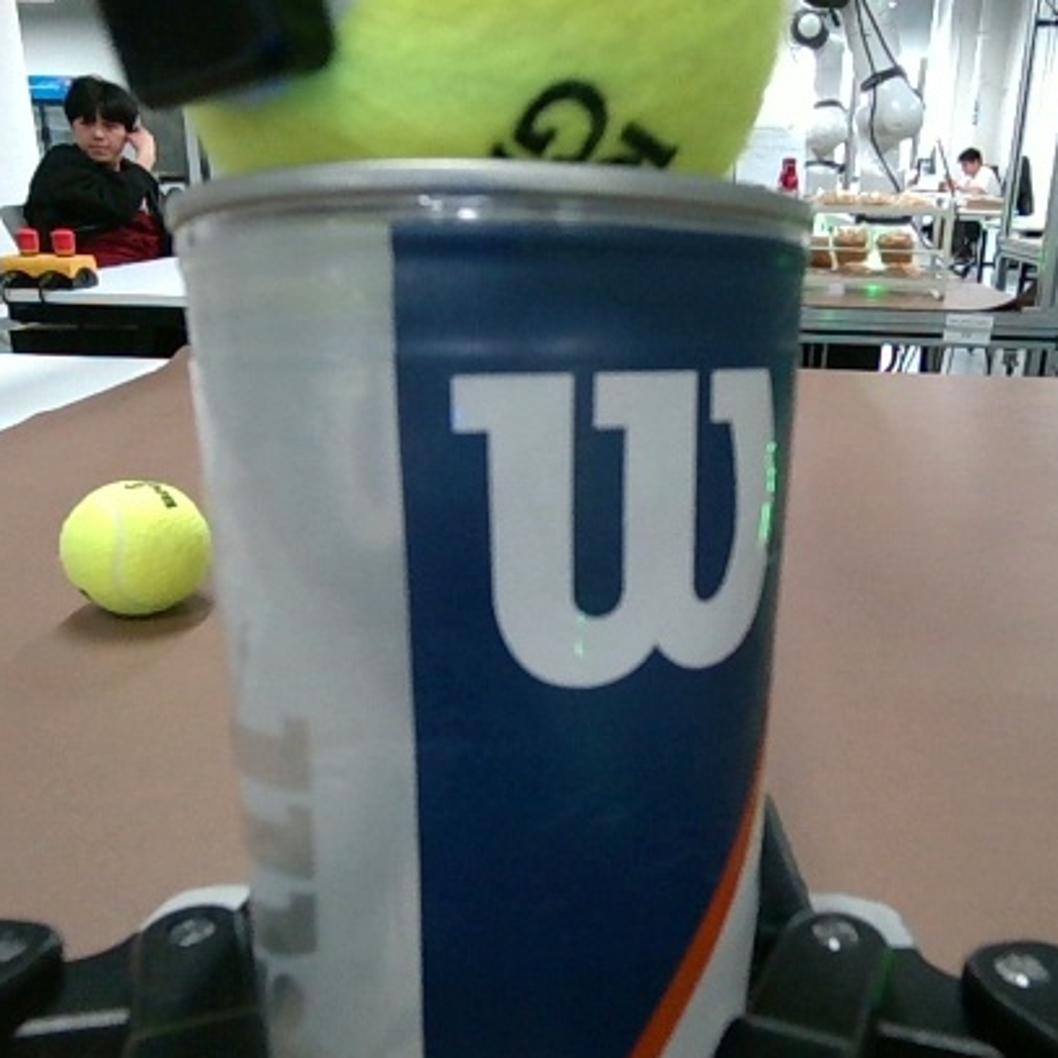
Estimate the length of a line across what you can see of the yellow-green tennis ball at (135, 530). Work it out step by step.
True size ≈ 6.4 cm
Endpoints: (135, 482), (135, 614)
Size in the image = 614 − 482 = 132 px
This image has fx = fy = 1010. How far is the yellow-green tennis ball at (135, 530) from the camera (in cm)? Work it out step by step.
Depth = focal length × true size / size in the image = 1010 × 6.4 / 132 = 49.0 cm
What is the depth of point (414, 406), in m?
0.073
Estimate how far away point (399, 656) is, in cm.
7.7
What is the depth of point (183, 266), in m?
0.081
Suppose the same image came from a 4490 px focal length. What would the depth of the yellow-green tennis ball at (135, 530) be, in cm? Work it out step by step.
Depth = focal length × true size / size in the image = 4490 × 6.4 / 132 = 217.7 cm
